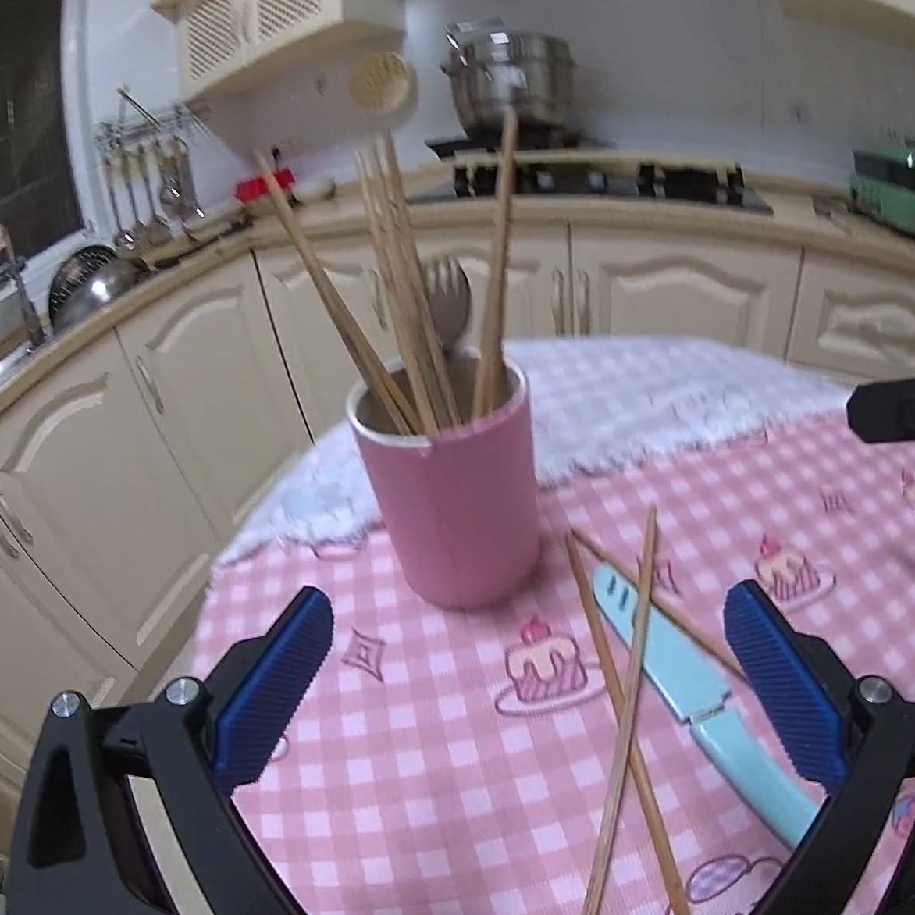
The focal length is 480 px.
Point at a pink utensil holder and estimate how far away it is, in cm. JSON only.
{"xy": [459, 496], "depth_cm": 19.5}
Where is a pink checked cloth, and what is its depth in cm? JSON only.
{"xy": [420, 802], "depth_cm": 16.1}
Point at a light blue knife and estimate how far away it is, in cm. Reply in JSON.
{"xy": [680, 672], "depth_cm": 19.9}
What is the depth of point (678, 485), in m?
0.307
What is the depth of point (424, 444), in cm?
17.8
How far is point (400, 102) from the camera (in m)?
1.158
